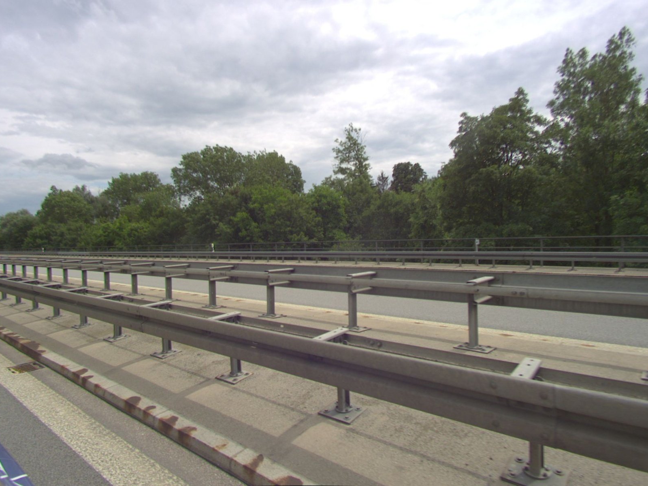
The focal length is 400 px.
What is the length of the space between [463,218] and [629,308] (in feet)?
94.3

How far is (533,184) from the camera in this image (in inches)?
960

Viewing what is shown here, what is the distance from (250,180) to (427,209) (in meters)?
32.8

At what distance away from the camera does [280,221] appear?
155ft

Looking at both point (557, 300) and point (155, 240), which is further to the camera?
point (155, 240)

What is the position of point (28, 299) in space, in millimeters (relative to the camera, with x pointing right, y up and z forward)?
(-7248, -1332, 9590)

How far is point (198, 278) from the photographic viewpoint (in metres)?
6.86

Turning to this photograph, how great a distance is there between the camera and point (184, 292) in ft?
30.0

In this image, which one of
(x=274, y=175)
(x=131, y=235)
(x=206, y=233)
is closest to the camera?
(x=206, y=233)

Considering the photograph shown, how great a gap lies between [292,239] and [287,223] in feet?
5.52

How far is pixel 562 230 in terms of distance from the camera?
79.9 ft

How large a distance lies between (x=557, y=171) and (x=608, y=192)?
3.70 meters

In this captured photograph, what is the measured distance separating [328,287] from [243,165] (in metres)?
60.8

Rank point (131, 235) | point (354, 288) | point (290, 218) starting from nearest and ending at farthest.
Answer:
point (354, 288) → point (290, 218) → point (131, 235)

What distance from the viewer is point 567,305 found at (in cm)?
354

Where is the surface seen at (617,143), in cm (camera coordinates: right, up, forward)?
(1575, 520, 2245)

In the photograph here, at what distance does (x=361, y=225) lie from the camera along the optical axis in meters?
45.8

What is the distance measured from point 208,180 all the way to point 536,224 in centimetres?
4755

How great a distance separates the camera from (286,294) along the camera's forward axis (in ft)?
28.0

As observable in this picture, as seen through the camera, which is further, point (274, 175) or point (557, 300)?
point (274, 175)

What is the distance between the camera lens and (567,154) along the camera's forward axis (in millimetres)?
27826

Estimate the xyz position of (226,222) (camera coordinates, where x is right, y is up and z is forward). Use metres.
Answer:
(-12.02, 2.44, 49.10)

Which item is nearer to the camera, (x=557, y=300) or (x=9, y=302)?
(x=557, y=300)
